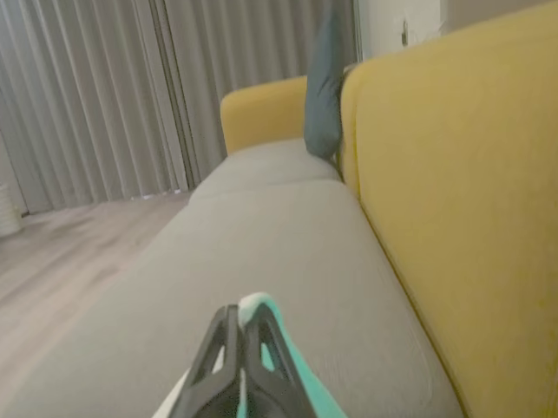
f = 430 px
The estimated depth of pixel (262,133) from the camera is 2.70 metres.
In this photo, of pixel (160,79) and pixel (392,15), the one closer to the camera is pixel (392,15).
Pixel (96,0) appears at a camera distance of 3.41 metres.
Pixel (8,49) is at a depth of 3.51 metres.
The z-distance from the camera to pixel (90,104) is 3.59 metres.
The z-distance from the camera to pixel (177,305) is 0.63 metres.
